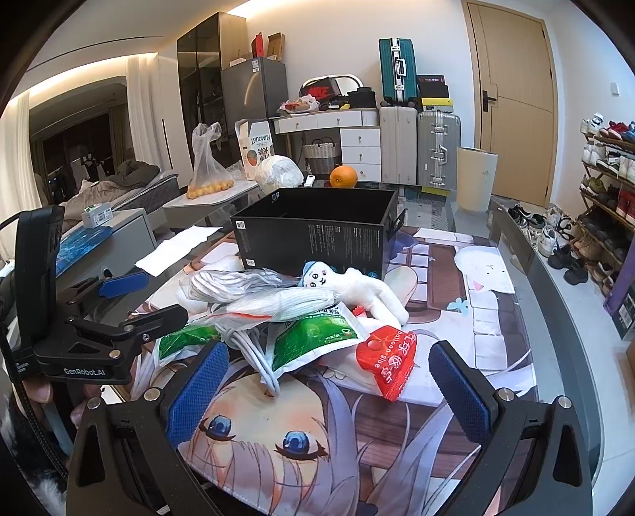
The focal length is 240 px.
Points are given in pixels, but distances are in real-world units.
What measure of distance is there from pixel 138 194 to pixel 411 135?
213.7 centimetres

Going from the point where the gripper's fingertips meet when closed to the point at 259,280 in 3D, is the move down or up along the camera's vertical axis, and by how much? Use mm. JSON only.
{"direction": "up", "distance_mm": 32}

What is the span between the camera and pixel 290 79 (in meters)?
1.969

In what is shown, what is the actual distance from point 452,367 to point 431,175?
77.85 inches

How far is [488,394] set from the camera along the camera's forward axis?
0.062 meters

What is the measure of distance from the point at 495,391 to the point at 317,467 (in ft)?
0.371

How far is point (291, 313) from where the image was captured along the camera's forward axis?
171 millimetres

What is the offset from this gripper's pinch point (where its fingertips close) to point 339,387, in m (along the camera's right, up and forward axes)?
(0.007, -0.044, 0.035)

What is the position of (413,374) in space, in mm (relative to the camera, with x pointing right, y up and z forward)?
(63, -74, 166)

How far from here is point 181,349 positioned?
0.185 metres

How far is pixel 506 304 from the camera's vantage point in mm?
211

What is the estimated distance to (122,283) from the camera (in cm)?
18.0

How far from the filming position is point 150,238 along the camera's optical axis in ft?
2.105

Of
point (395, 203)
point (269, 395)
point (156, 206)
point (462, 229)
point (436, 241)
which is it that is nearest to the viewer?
point (269, 395)

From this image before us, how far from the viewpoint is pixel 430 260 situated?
0.950 ft

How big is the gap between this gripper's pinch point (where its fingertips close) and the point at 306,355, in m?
0.034

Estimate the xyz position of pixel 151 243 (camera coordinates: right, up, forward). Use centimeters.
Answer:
(-58.9, 10.7, 64.8)

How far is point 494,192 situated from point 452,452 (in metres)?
2.575

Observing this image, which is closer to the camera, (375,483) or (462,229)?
(375,483)

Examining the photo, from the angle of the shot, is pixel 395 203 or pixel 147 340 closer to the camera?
pixel 147 340

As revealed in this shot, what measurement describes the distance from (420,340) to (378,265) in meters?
0.083

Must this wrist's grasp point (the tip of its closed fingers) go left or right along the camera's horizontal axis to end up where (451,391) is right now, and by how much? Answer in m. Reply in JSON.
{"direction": "right", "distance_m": 0.047}

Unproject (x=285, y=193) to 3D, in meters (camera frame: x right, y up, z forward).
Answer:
(-0.068, 0.126, 0.357)

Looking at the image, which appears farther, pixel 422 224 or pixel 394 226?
pixel 422 224

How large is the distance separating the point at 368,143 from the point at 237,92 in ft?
4.700

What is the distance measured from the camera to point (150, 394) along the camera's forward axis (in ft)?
0.197

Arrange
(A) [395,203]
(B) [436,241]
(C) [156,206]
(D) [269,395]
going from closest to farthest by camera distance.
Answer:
(D) [269,395] → (A) [395,203] → (B) [436,241] → (C) [156,206]
